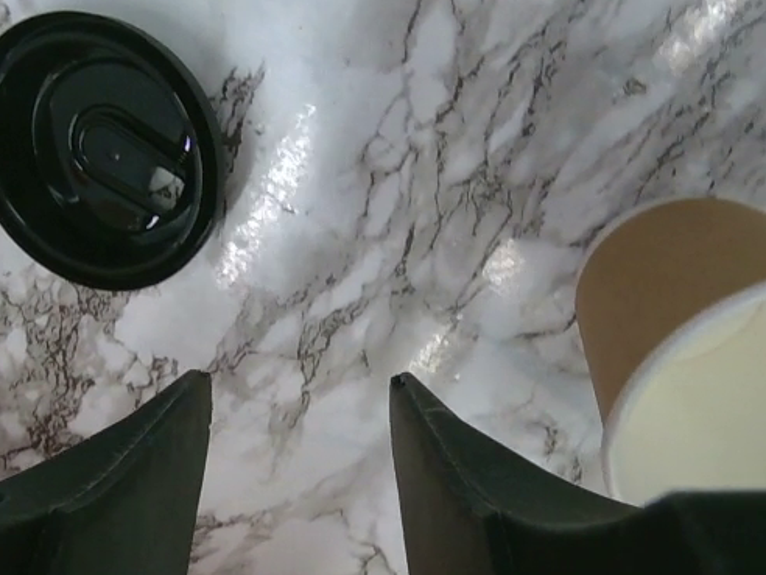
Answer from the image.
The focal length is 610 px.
In which direction and by how much should the end effector translate sideways to align with the black lid at (94, 133)?
7.5 centimeters to the left
What is the fingertip distance to the takeout coffee cup at (699, 289)?
9.4 centimeters
How far does the hand have to reach forward to get level with the black lid at (94, 133)?
10.2 centimeters
